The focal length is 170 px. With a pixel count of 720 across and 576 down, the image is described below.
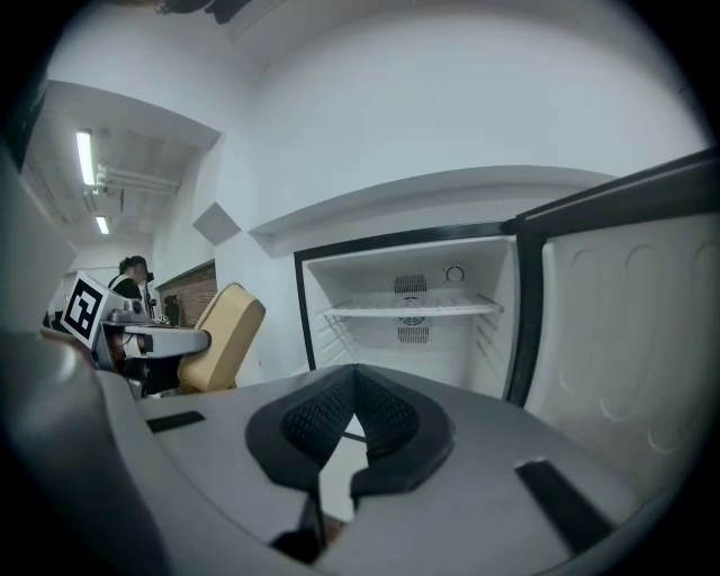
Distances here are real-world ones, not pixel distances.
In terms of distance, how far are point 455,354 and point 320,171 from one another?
31.93 inches

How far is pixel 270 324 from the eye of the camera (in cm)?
92.7

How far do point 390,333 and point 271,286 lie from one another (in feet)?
2.58

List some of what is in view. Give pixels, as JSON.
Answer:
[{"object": "wire shelf", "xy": [411, 306]}]

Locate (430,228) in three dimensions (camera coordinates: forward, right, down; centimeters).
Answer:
(24.5, 11.0, -8.4)

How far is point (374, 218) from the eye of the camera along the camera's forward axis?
0.71m

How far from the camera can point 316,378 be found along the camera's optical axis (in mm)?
90

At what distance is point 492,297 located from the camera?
280 mm

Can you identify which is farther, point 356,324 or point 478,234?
point 356,324

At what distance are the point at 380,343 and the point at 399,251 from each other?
0.34m

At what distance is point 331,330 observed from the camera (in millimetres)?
407

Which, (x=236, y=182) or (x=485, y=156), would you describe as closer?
(x=485, y=156)

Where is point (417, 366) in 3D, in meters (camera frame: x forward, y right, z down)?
(0.475, 0.180, 0.254)

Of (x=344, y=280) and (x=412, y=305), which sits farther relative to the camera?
(x=344, y=280)

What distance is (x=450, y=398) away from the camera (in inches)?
2.34

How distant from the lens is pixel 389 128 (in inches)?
19.29

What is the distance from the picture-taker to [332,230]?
31.26 inches
